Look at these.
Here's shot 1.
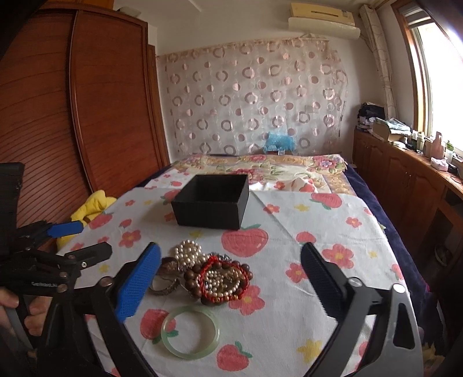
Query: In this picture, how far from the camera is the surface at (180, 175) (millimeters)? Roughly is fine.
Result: 1238
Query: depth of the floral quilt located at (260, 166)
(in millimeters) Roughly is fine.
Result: 1350
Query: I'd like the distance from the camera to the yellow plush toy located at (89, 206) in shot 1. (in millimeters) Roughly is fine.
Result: 551
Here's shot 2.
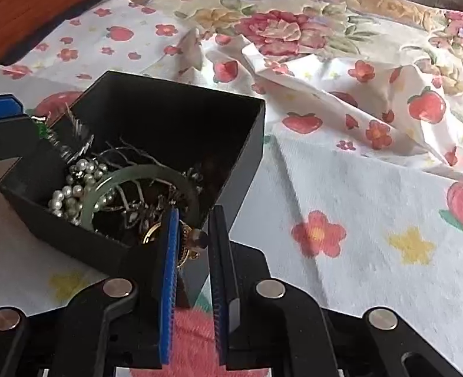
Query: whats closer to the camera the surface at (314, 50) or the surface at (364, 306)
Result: surface at (364, 306)
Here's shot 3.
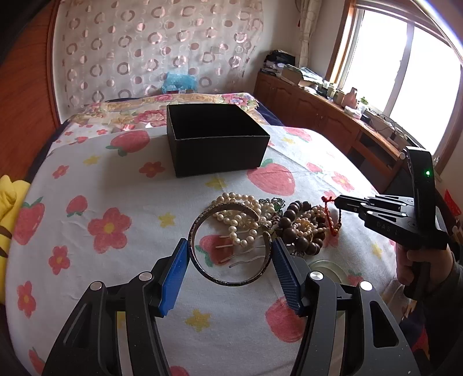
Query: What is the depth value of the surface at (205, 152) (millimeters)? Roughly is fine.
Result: 210
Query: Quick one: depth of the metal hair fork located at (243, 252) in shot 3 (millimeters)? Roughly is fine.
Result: 171
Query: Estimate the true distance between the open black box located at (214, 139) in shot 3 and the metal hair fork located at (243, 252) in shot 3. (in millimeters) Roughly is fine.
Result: 129
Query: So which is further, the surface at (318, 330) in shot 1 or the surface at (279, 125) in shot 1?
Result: surface at (279, 125) in shot 1
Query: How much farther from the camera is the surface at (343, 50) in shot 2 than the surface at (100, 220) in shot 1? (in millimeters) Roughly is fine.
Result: 506
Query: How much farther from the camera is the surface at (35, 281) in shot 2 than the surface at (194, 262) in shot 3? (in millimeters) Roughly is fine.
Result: 98
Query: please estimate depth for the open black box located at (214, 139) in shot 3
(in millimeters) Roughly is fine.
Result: 200
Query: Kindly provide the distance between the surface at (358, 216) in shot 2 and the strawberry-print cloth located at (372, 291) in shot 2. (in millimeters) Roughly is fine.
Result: 56
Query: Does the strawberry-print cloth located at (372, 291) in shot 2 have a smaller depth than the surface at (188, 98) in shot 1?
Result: Yes
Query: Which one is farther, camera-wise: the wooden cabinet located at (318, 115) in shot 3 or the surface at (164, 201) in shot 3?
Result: wooden cabinet located at (318, 115) in shot 3
